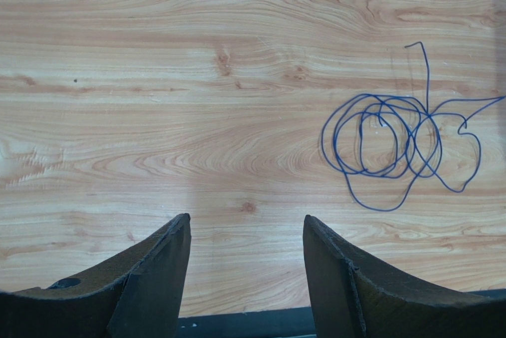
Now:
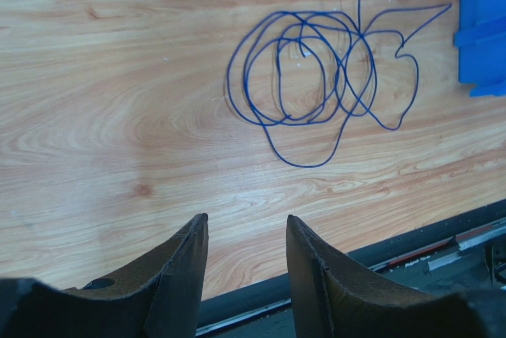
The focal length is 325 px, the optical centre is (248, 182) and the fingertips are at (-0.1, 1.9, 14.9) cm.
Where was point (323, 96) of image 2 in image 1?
[395, 158]
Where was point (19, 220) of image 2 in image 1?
[164, 212]
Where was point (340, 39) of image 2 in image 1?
[411, 117]
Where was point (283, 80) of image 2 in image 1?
[363, 142]
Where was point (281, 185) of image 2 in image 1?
[355, 223]
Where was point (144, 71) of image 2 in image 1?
[265, 124]
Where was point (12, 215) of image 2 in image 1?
[161, 208]
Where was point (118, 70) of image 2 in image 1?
[248, 121]
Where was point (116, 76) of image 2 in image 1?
[245, 125]
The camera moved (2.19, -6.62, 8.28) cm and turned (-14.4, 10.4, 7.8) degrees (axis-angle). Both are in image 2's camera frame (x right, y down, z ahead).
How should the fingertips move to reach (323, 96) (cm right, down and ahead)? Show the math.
Match in image 1: (395, 158)
Lens distortion: small
With the camera's turn undone = (395, 158) rotated by (14.4, -10.4, -7.8) degrees = (325, 61)
Parallax in y = 61 − 96 = -35 px
Pixels from centre = 61 − 182 = -121 px
Depth = (focal length × move down − pixels from centre × move ahead) / parallax = (325 × (-6.62) − (-121) × 8.28) / (-35) = (-2151.5 − (-1001.88)) / (-35) = -1149.62 / (-35) = 32.8 cm
Right of the camera = (x − centre x) × depth / focal length = (323 − 248) × 32.8 / 325 = 7.6 cm
Down from the camera = (y − centre y) × depth / focal length = (96 − 182) × 32.8 / 325 = -8.7 cm
From the fingertips = (right, down, depth) − fingertips = (7.6, -8.7, 32.8) − (-0.1, 1.9, 14.9) = (7.7, -10.6, 17.9) cm
Between the fingers? no
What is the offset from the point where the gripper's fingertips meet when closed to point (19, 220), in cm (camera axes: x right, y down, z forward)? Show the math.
Match in image 1: (164, 212)
Lens distortion: small
With the camera's turn undone = (164, 212) rotated by (14.4, -10.4, -7.8) degrees = (96, 145)
Parallax in x = 96 − 19 = 77 px
Pixels from centre = 96 − 248 = -152 px
Depth = (focal length × move right − pixels from centre × move ahead) / parallax = (325 × 2.19 − (-152) × 8.28) / 77 = (711.75 − (-1258.56)) / 77 = 1970.31 / 77 = 25.6 cm
Right of the camera ≈ -18.3 cm
Down from the camera ≈ 3.0 cm
From the fingertips = (right, down, depth) − fingertips = (-18.3, 3.0, 25.6) − (-0.1, 1.9, 14.9) = (-18.2, 1.1, 10.7) cm
Between the fingers? no
